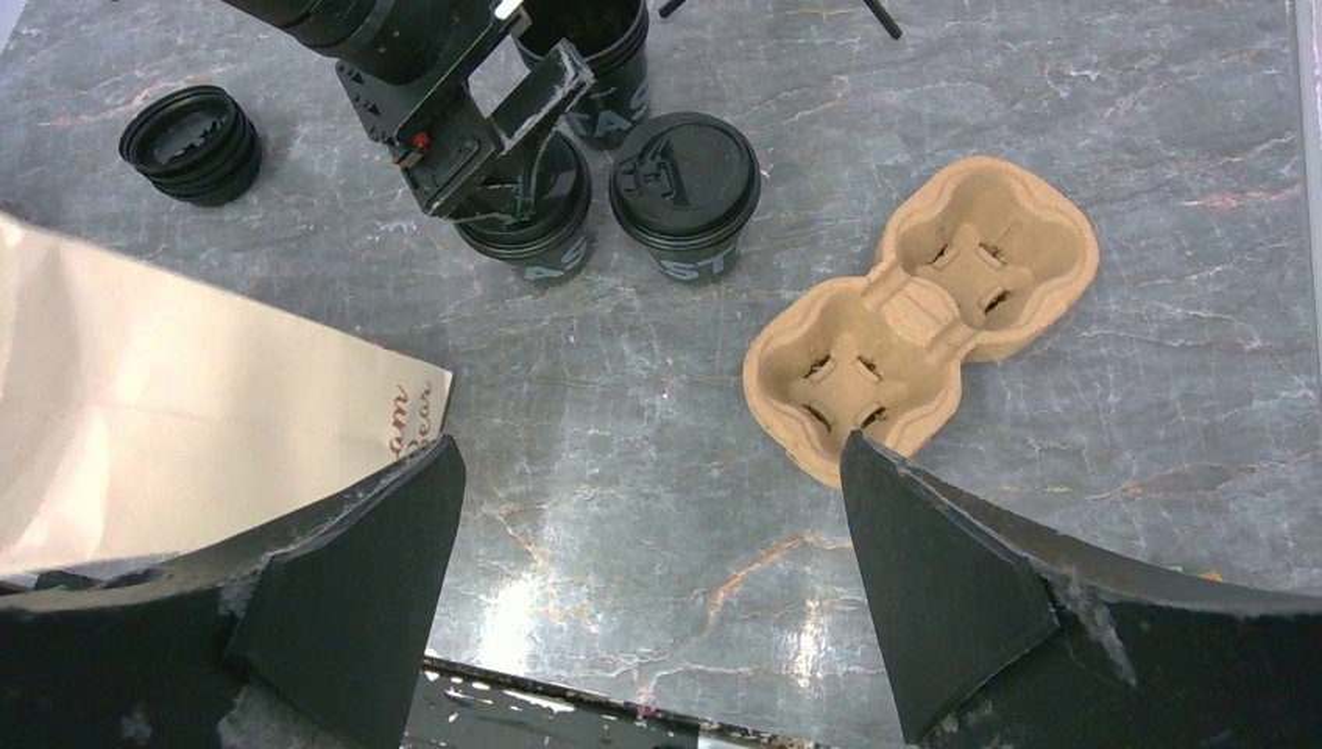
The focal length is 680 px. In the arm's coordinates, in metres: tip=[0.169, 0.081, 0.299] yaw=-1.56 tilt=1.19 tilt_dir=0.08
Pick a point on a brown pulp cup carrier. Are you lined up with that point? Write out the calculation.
Brown pulp cup carrier: pixel (984, 269)
Where the gripper would land if lowered vertically: (724, 536)
Gap right in the image ≈ 0.169 m
Gap up in the image ≈ 0.160 m
Image right, in the arm's axes = (cos(yaw), sin(yaw)) = (cos(-1.56), sin(-1.56)) = (0.011, -1.000)
Image up, in the arm's axes = (-sin(yaw), cos(yaw)) = (1.000, 0.011)
Move = gap right × image right + gap up × image up = 0.169 × (0.011, -1.000) + 0.160 × (1.000, 0.011) = (0.162, -0.167) m
New position = tip + move = (0.169, 0.081) + (0.162, -0.167) = (0.331, -0.086) m
Distance to move = √(0.162² + (-0.167)²) = 0.233 m
Lined up (within 0.02 m)? 0.233 ≥ 0.02, so no
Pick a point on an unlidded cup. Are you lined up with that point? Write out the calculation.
Unlidded cup: pixel (604, 105)
Where the gripper would land if lowered vertically: (724, 536)
Gap right in the image ≈ -0.072 m
Gap up in the image ≈ 0.285 m
Image right, in the arm's axes = (cos(yaw), sin(yaw)) = (cos(-1.56), sin(-1.56)) = (0.011, -1.000)
Image up, in the arm's axes = (-sin(yaw), cos(yaw)) = (1.000, 0.011)
Move = gap right × image right + gap up × image up = -0.072 × (0.011, -1.000) + 0.285 × (1.000, 0.011) = (0.284, 0.075) m
New position = tip + move = (0.169, 0.081) + (0.284, 0.075) = (0.453, 0.156) m
Distance to move = √(0.284² + 0.075²) = 0.294 m
Lined up (within 0.02 m)? 0.294 ≥ 0.02, so no
